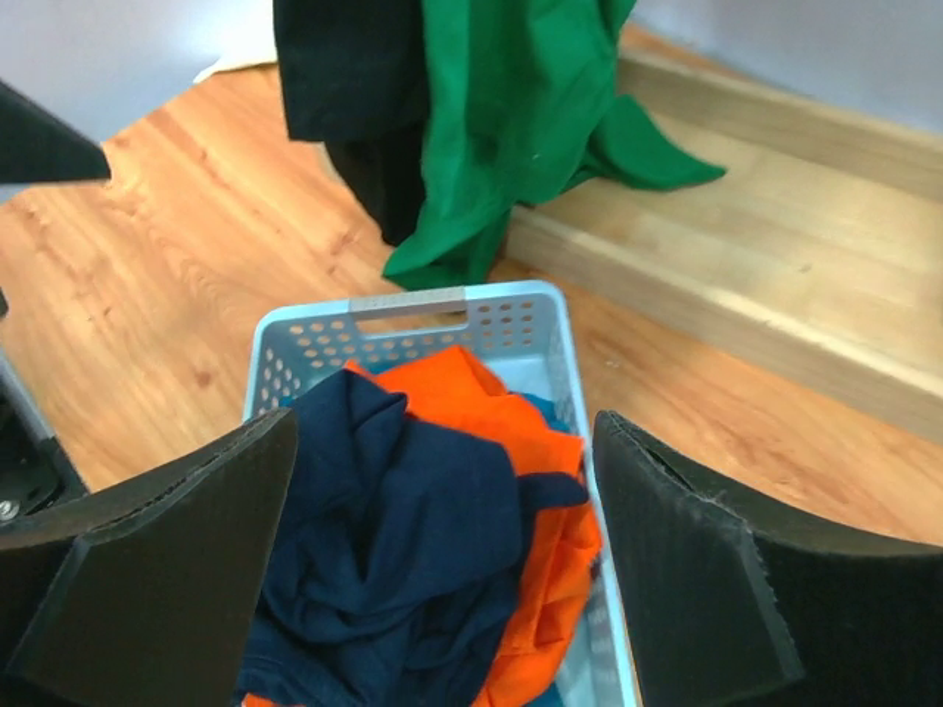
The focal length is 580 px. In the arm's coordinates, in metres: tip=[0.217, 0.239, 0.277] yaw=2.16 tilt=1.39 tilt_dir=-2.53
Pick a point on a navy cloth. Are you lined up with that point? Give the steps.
Navy cloth: at (388, 603)
Where the gripper would land if lowered vertically: (473, 525)
Error right in the image ≈ -0.035 m
Error up in the image ≈ -0.031 m
Image right, in the arm's axes = (cos(yaw), sin(yaw)) = (cos(2.16), sin(2.16)) = (-0.556, 0.831)
Image up, in the arm's axes = (-sin(yaw), cos(yaw)) = (-0.831, -0.556)
Move = error right × image right + error up × image up = -0.035 × (-0.556, 0.831) + (-0.031) × (-0.831, -0.556) = (0.045, -0.012) m
Target = tip + move = (0.217, 0.239) + (0.045, -0.012) = (0.262, 0.227) m
Distance to move = √(0.045² + (-0.012)²) = 0.047 m
Lined up (within 0.02 m)? 0.047 ≥ 0.02, so no
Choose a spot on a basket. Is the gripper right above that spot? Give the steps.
Basket: at (516, 327)
Where the gripper would land if lowered vertically: (473, 525)
Error right in the image ≈ 0.024 m
Error up in the image ≈ 0.167 m
Image right, in the arm's axes = (cos(yaw), sin(yaw)) = (cos(2.16), sin(2.16)) = (-0.556, 0.831)
Image up, in the arm's axes = (-sin(yaw), cos(yaw)) = (-0.831, -0.556)
Move = error right × image right + error up × image up = 0.024 × (-0.556, 0.831) + 0.167 × (-0.831, -0.556) = (-0.152, -0.073) m
Target = tip + move = (0.217, 0.239) + (-0.152, -0.073) = (0.065, 0.166) m
Distance to move = √((-0.152)² + (-0.073)²) = 0.169 m
Lined up (within 0.02 m)? 0.169 ≥ 0.02, so no
